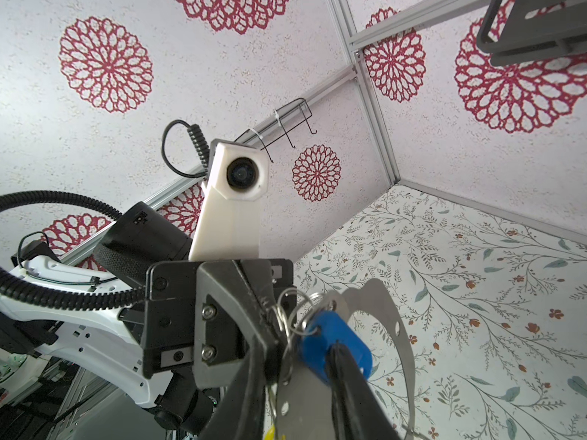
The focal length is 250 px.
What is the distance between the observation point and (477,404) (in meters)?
0.348

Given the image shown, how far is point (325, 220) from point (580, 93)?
623 millimetres

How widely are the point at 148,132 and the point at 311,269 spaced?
0.534 meters

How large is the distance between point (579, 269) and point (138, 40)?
934mm

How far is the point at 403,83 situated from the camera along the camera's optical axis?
631mm

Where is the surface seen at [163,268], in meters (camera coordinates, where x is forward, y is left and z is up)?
(0.153, 0.077, -0.027)

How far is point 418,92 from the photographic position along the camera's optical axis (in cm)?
60.4

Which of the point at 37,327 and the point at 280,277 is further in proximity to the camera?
the point at 37,327

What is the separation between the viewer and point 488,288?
1.478 ft

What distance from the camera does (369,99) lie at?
75.2 centimetres

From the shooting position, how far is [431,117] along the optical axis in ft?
2.007

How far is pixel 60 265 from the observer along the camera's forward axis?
34.0 centimetres

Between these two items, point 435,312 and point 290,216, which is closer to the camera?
point 435,312

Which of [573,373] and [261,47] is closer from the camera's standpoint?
[573,373]

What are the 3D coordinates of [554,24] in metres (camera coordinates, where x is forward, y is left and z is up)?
(0.270, -0.295, 0.207)

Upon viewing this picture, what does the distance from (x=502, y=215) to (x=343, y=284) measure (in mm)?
383
